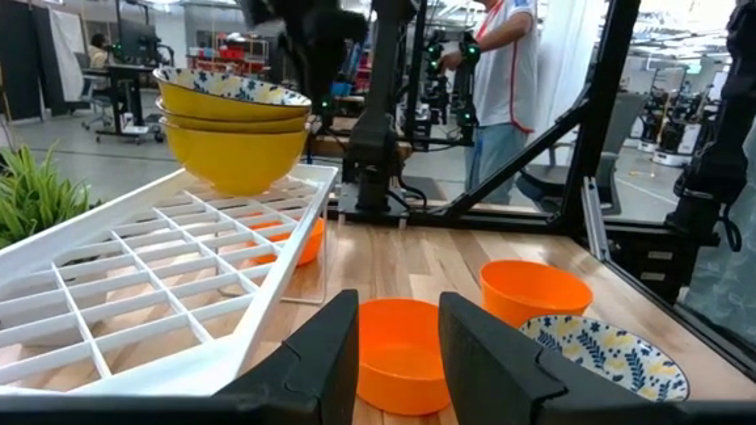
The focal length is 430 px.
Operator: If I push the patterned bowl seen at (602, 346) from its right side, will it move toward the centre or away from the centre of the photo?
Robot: toward the centre
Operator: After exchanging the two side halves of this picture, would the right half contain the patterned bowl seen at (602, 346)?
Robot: no
